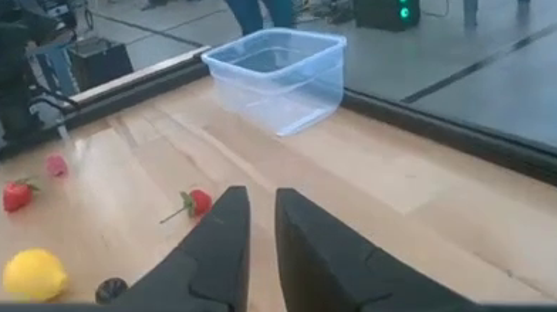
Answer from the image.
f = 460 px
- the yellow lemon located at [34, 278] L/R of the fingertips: Left.
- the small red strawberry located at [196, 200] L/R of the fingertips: Left.
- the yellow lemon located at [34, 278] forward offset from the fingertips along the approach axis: 213mm.
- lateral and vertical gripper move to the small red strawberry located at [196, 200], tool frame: Left by 41mm; down by 163mm.
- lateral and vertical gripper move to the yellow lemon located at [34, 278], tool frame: Left by 167mm; down by 183mm.
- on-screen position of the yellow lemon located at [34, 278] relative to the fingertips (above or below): Below.
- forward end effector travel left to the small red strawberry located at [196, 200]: 311mm.
